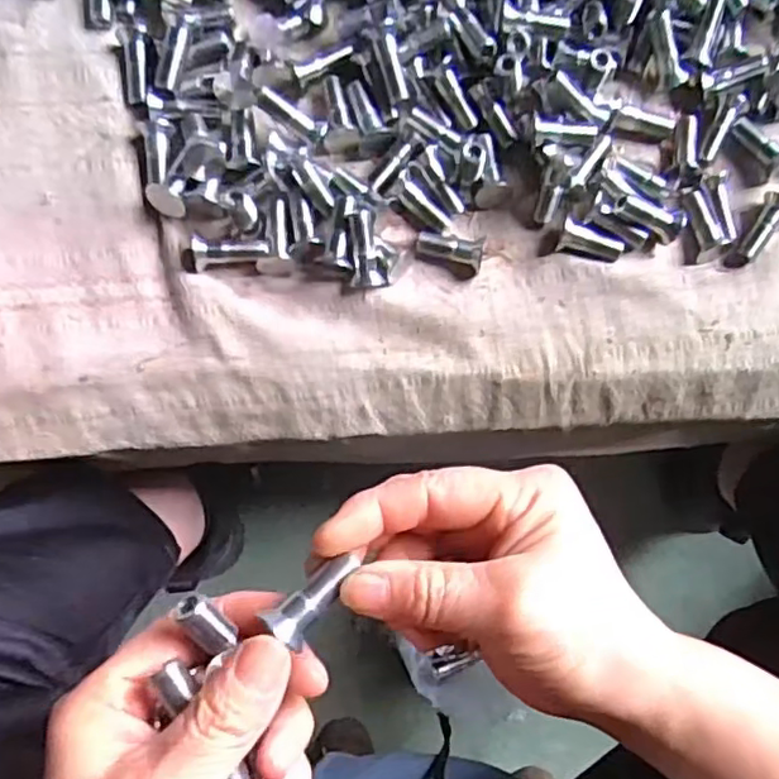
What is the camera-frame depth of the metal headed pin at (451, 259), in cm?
38.1
